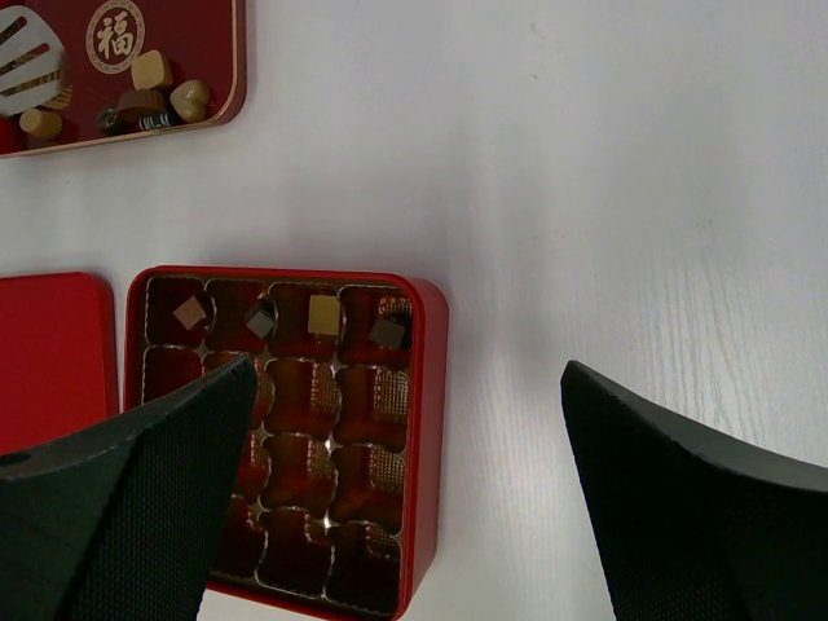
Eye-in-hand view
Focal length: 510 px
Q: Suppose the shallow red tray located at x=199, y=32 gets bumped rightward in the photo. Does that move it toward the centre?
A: yes
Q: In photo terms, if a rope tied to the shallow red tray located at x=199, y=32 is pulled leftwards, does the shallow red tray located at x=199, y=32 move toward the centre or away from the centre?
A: away from the centre
